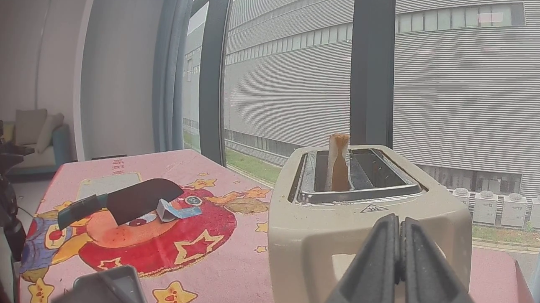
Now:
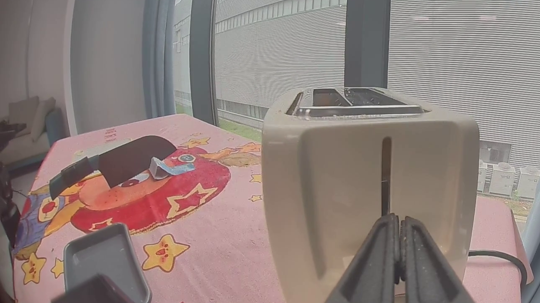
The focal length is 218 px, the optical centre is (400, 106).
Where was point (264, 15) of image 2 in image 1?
[272, 49]
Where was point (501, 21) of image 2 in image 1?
[505, 53]
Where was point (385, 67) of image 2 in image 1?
[390, 102]
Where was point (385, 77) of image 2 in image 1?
[390, 112]
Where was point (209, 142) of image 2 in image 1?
[216, 184]
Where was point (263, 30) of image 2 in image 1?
[272, 64]
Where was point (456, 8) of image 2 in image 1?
[459, 42]
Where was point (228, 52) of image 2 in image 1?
[237, 84]
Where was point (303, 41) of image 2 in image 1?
[310, 76]
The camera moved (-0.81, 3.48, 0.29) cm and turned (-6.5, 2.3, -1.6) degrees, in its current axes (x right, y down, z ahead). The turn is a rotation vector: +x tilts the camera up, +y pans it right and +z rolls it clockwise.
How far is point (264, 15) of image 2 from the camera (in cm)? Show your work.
In image 1: (272, 49)
Lens distortion: too large to triangulate
Depth ≈ 96.7 cm
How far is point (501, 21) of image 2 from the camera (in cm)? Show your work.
In image 1: (505, 53)
Lens distortion: too large to triangulate
Depth ≈ 56.7 cm
